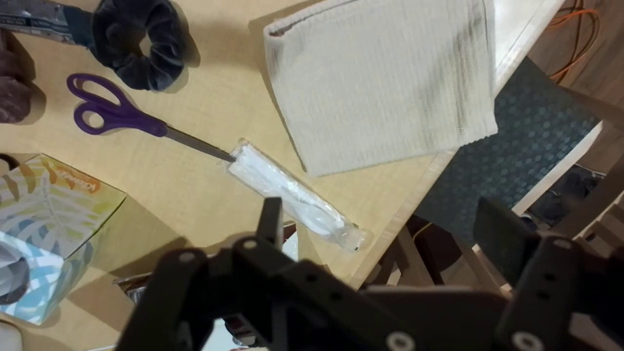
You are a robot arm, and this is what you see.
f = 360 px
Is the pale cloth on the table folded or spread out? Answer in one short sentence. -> The pale cloth is folded.
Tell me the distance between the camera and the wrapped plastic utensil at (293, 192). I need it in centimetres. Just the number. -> 45.0
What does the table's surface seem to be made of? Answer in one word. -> Wood
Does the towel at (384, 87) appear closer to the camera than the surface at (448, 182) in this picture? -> yes
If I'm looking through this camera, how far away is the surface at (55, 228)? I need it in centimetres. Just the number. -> 37.4
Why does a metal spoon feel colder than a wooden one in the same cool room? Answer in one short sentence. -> Metal conducts heat away from your hand faster than wood does.
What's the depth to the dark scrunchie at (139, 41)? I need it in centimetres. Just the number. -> 38.1
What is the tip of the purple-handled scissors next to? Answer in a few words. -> A clear-wrapped white packet
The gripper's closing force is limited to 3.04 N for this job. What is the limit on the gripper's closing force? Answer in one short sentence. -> The closing force is limited to 3.04 N.
